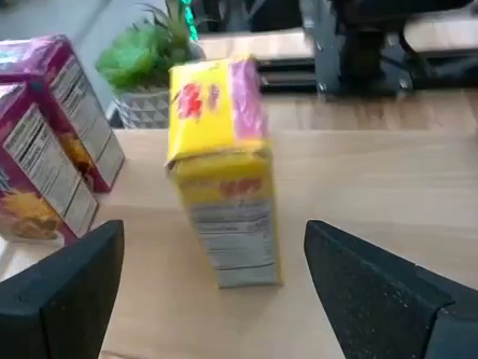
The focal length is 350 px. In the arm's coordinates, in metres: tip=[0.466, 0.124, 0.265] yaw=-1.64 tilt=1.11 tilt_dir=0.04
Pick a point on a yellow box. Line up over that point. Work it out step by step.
Yellow box: at (224, 174)
Where the gripper would land: (255, 356)
Gap right in the picture ~ 0.003 m
Gap up in the picture ~ 0.029 m
Picture right, in the arm's axes = (cos(yaw), sin(yaw)) = (cos(-1.64), sin(-1.64)) = (-0.069, -0.998)
Picture up, in the arm's axes = (-sin(yaw), cos(yaw)) = (0.998, -0.069)
Move = gap right * picture right + gap up * picture up = 0.003 * (-0.069, -0.998) + 0.029 * (0.998, -0.069) = (0.029, -0.005) m
New position = tip + move = (0.466, 0.124) + (0.029, -0.005) = (0.495, 0.119) m
Distance to move = sqrt(0.029**2 + (-0.005)**2) = 0.029 m
Lined up before moving (within 0.02 m)? 0.029 >= 0.02, so no
